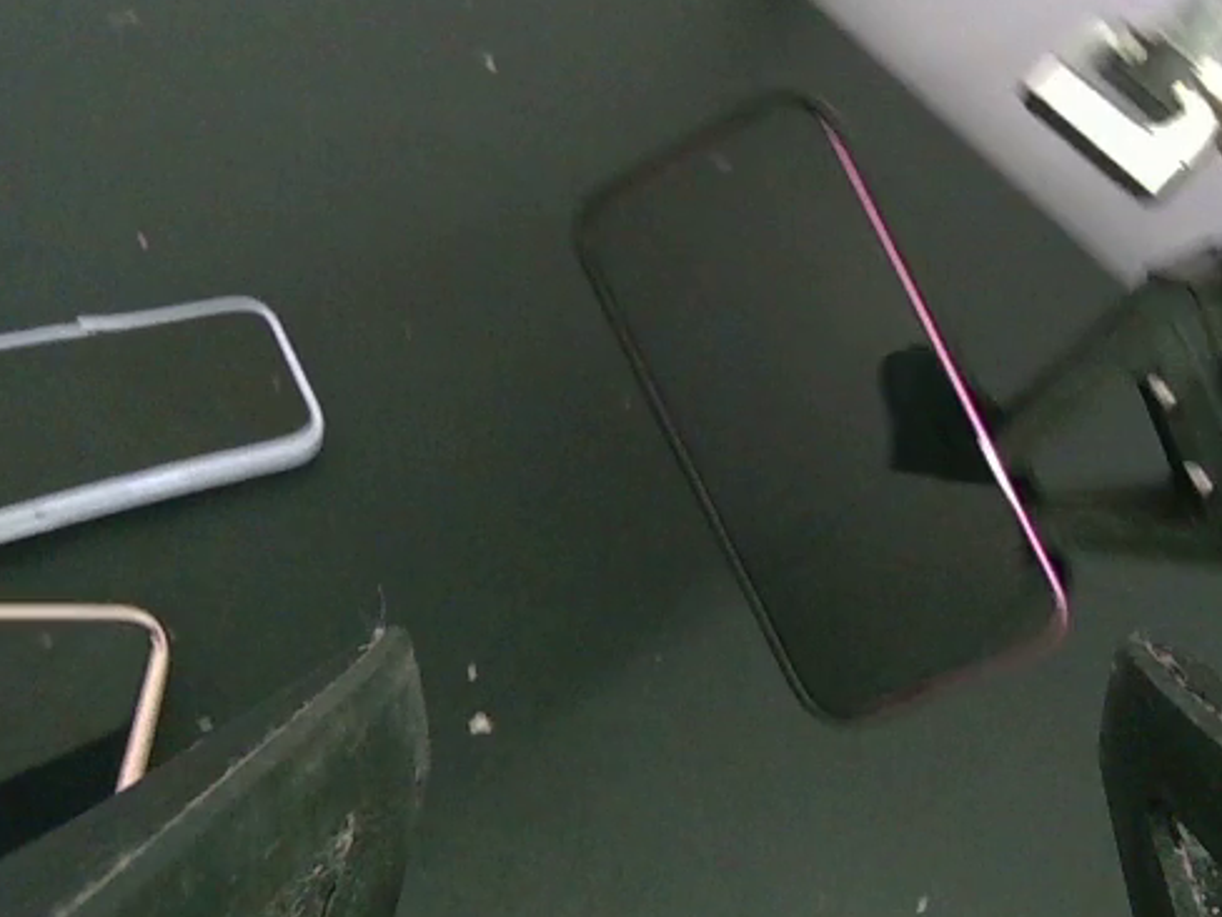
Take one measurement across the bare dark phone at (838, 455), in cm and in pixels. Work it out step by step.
Actual size ≈ 14.6 cm
Opposite edges: (687, 143), (945, 675)
Size in pixels = sqrt((945 - 687)^2 + (675 - 143)^2) = 591 px
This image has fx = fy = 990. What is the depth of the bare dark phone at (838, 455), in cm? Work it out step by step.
Distance from the camera = focal length * actual size / size in pixels = 990 * 14.6 / 591 = 24.5 cm
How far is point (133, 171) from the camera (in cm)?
42.0
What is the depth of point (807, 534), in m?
0.25
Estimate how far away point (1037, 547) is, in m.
0.23
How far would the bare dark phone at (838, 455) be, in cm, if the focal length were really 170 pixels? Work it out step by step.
Distance from the camera = focal length * actual size / size in pixels = 170 * 14.6 / 591 = 4.2 cm
